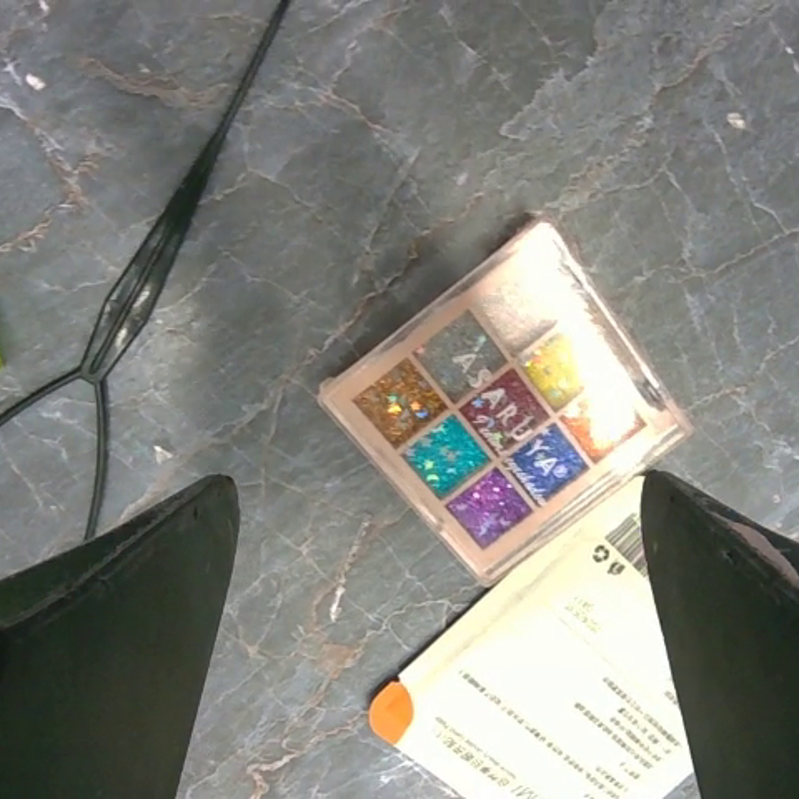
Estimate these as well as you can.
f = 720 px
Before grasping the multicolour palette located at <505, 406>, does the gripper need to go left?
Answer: Nope
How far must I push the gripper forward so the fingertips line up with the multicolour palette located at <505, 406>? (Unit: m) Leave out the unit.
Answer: 0.038
